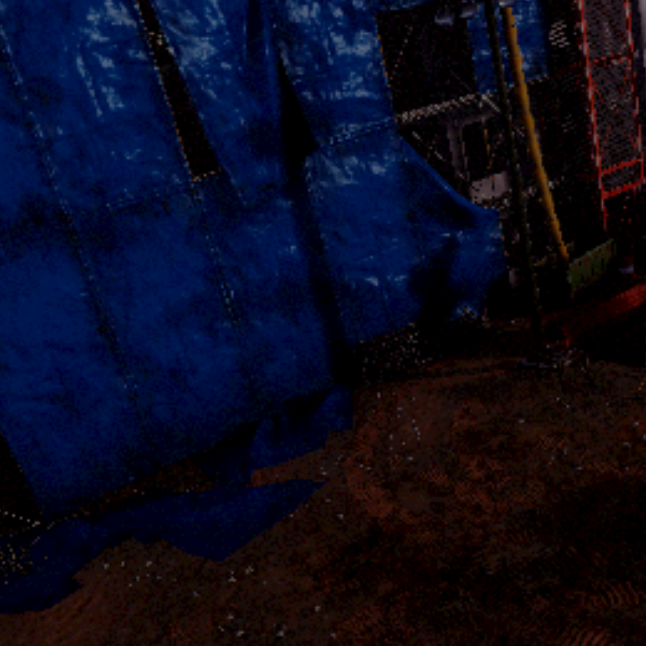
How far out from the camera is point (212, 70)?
25440 millimetres

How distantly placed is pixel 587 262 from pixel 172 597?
21062mm

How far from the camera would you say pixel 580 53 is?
32.7 metres

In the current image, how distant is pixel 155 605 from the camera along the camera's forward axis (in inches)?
683

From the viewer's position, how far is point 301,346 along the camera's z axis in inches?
1100

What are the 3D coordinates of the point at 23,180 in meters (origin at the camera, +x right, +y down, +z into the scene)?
(-8.17, -3.69, 22.99)

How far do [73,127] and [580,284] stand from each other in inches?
735

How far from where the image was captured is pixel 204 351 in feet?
85.4

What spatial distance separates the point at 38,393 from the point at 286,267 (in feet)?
29.7

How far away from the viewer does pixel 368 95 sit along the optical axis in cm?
2875

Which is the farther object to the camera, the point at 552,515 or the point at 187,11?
the point at 187,11

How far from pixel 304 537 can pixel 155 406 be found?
338 inches

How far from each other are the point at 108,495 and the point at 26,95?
1146 centimetres

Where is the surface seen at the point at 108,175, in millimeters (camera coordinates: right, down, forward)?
(-6179, -4029, 24198)

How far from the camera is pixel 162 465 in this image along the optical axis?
83.4 feet

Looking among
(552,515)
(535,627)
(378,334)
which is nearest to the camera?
(535,627)

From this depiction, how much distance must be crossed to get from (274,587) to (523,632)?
18.9 ft

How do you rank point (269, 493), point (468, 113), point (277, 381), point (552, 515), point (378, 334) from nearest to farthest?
point (552, 515)
point (269, 493)
point (277, 381)
point (378, 334)
point (468, 113)

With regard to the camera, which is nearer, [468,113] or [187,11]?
[187,11]

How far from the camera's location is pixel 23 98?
22.9 meters

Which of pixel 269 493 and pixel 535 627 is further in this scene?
pixel 269 493

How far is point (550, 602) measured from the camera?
13918 millimetres

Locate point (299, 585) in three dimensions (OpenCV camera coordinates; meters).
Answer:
(-0.53, 5.72, 16.57)
